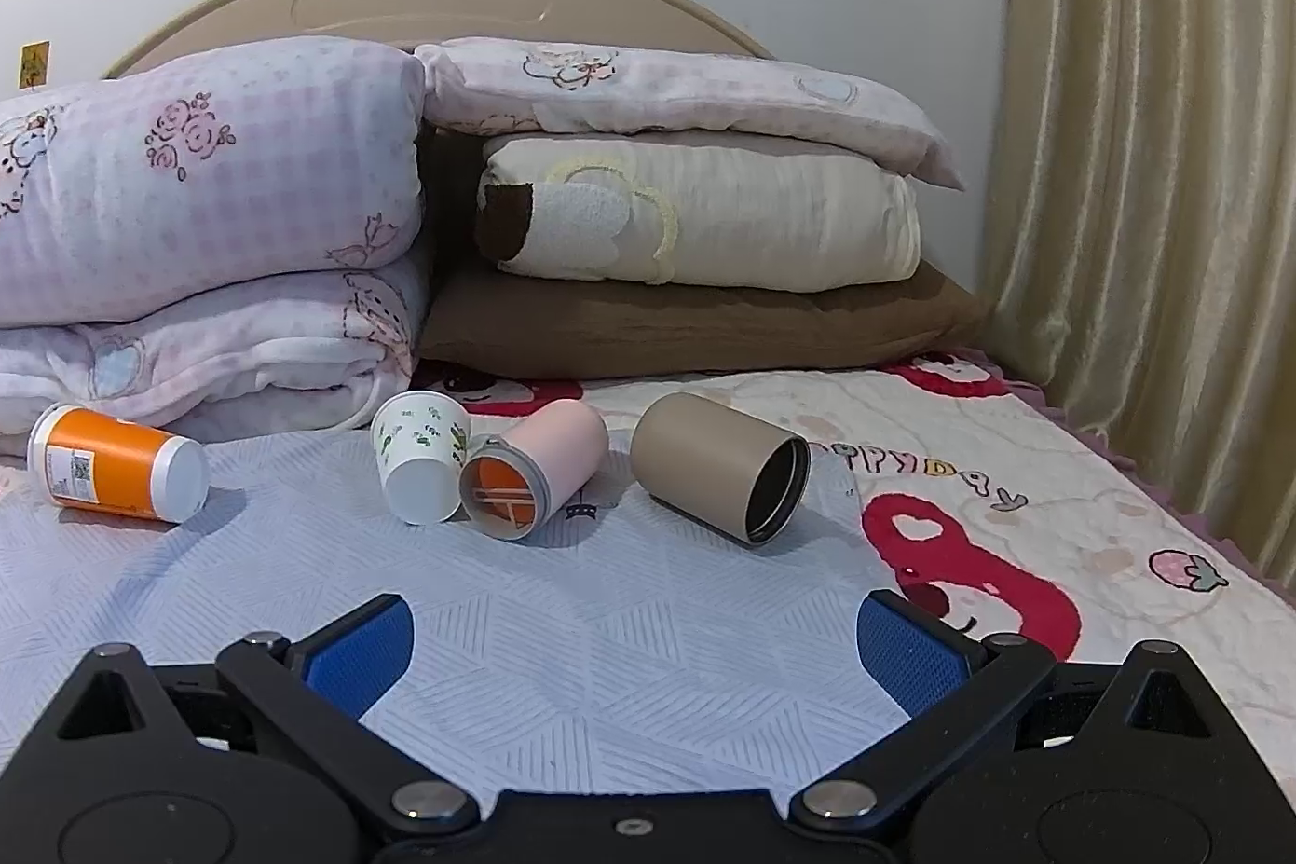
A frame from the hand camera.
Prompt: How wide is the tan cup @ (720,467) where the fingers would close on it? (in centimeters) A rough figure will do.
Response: 8 cm

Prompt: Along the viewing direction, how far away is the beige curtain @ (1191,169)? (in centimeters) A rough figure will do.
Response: 71 cm

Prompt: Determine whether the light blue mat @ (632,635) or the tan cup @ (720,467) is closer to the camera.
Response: the light blue mat

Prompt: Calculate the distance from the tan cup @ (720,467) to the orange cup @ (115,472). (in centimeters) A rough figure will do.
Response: 41 cm

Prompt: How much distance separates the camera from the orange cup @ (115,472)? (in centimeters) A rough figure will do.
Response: 38 cm

